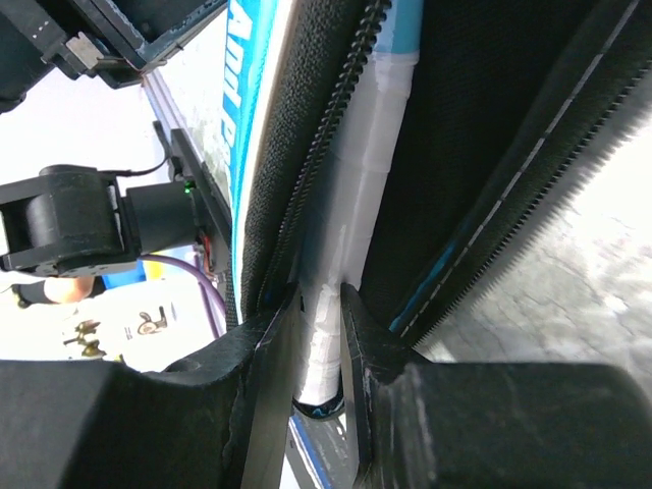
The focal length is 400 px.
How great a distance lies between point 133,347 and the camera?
750 mm

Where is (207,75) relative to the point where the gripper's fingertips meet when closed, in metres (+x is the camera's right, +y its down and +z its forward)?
(-0.096, -0.153, 0.171)

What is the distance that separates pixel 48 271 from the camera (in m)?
0.306

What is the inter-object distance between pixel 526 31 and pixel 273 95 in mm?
60

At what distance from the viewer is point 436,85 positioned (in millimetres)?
111

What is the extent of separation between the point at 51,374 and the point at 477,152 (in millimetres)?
106

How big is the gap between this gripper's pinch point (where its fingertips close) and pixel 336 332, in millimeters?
17

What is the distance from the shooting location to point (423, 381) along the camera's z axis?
0.123ft

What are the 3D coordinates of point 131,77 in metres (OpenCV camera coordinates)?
(-0.081, -0.066, 0.159)

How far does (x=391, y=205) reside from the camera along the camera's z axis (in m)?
0.138

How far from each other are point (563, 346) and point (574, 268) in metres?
0.022

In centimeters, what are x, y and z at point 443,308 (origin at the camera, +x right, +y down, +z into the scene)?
(3.7, 2.2, 13.7)

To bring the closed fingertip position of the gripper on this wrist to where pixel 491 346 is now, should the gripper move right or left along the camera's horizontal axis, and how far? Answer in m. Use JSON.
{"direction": "right", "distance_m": 0.055}

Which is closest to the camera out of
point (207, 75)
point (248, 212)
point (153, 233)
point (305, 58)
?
point (305, 58)

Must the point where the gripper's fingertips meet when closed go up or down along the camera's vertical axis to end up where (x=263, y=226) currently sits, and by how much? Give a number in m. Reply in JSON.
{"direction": "up", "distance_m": 0.023}

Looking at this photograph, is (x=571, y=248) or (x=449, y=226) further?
(x=449, y=226)

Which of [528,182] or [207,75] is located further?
[207,75]

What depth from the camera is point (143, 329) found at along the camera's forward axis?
749mm

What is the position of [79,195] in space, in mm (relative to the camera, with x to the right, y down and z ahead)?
(-195, -37, 305)

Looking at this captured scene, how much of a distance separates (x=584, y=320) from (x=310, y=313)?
8.8 centimetres

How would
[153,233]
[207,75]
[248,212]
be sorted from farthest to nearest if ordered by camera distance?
[153,233], [207,75], [248,212]

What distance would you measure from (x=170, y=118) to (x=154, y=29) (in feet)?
1.102

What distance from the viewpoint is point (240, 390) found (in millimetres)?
73

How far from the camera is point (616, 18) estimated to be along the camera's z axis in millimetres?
79

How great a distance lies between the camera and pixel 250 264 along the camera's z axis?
4.66 inches
